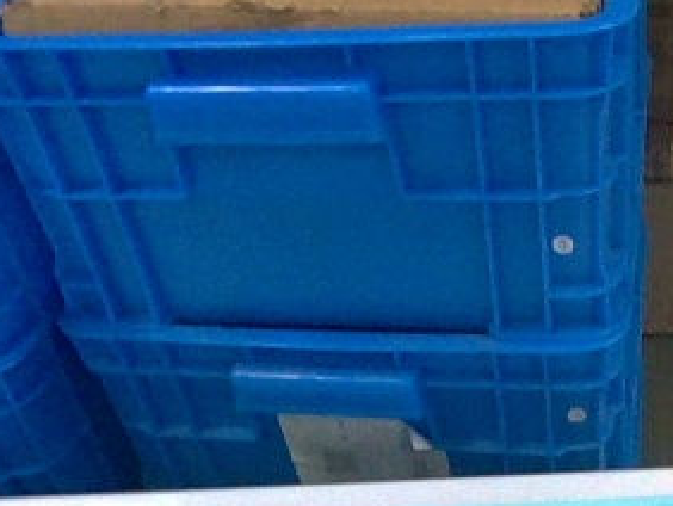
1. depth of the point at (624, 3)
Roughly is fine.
Depth: 16 inches.
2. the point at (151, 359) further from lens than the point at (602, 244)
Yes.
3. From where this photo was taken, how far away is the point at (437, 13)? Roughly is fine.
Roughly 18 inches from the viewpoint.
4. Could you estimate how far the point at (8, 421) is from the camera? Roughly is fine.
Around 22 inches.
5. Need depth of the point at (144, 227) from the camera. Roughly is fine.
The camera is 20 inches from the point at (144, 227).
